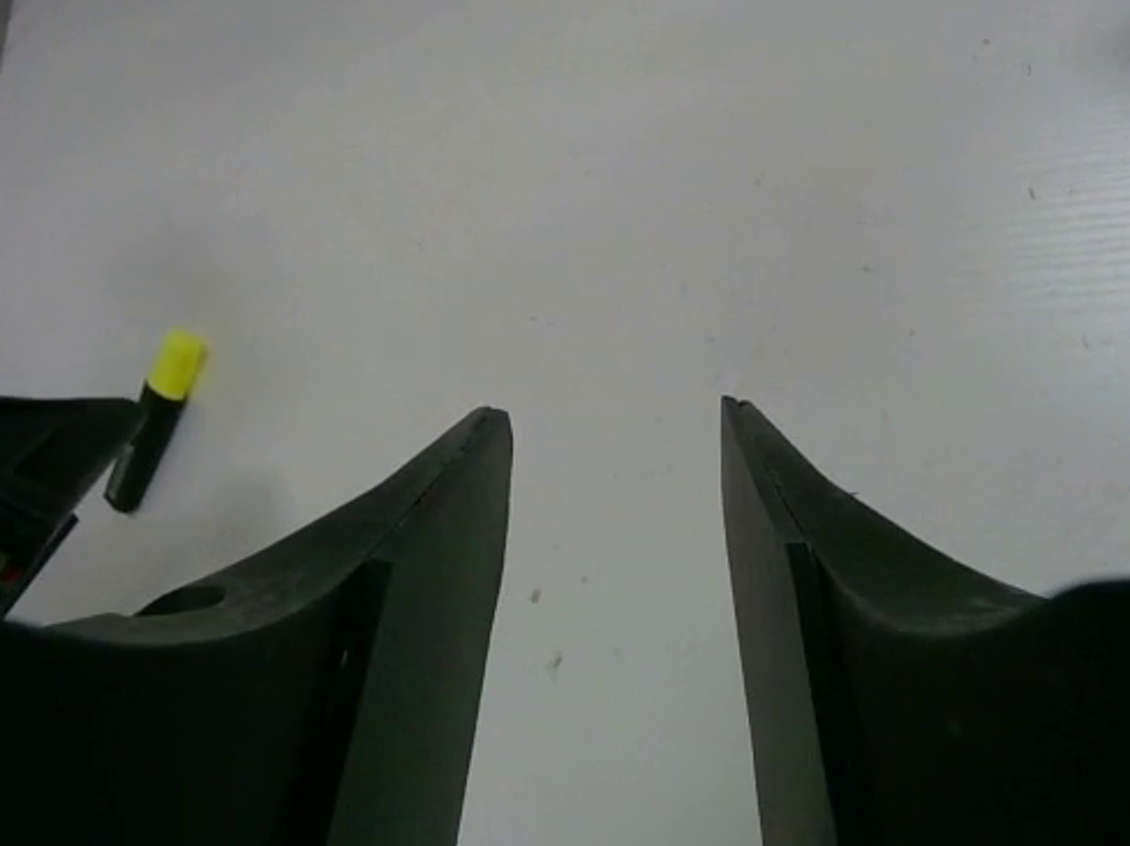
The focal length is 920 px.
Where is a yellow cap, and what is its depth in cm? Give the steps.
Position in the image: (183, 354)
Edge pixels: (164, 398), (191, 334)
Size in pixels = √((191 - 164)² + (398 - 334)²) = 69 px
Physical size ≈ 3.7 cm
Distance from the camera = focal length · physical size / size in pixels = 920 · 3.7 / 69 = 49.3 cm
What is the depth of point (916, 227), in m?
0.320
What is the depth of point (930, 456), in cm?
30.4
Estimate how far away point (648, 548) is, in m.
0.349
